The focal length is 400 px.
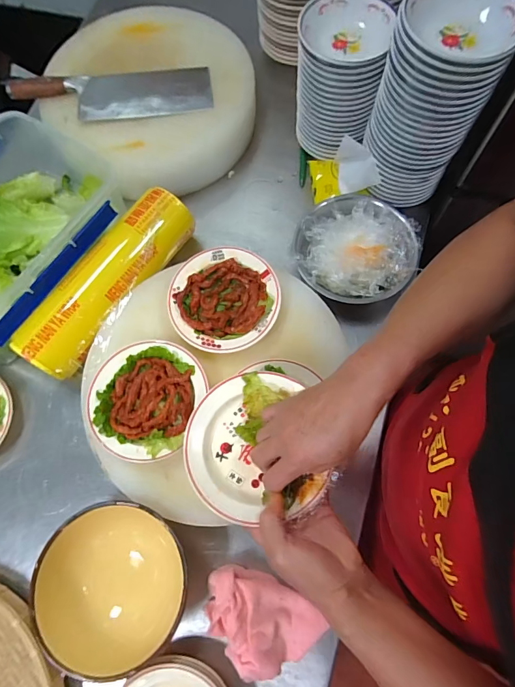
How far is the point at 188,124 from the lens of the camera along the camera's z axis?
71.4cm

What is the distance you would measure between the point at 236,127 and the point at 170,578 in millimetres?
740

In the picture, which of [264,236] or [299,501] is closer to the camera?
[299,501]

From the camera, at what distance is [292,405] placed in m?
0.386

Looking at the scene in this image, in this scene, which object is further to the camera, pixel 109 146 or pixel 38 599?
pixel 109 146

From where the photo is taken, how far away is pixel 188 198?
0.747 metres

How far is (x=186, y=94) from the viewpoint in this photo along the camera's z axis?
71.1cm

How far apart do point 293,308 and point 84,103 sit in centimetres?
50.9

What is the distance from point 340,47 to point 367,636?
724mm

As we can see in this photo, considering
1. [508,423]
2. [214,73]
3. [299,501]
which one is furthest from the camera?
[214,73]

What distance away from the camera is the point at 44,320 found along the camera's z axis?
1.858ft

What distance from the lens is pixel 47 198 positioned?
721mm

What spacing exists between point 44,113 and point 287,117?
1.489 ft

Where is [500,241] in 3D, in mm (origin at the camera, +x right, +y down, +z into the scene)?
(209, -88, 336)

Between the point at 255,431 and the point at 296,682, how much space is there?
0.333m

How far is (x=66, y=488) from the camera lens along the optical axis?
0.591 metres

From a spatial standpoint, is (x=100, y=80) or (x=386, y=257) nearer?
(x=386, y=257)

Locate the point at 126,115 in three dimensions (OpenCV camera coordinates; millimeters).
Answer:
(-224, -391, 695)

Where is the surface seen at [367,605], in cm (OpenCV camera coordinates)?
(9.3, 21.9, 33.1)

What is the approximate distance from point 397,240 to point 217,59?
0.490 m

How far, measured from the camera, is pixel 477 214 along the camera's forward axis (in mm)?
651

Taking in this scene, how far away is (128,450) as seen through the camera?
509 mm

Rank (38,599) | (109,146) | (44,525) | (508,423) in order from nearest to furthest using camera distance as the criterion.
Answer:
(508,423)
(38,599)
(44,525)
(109,146)
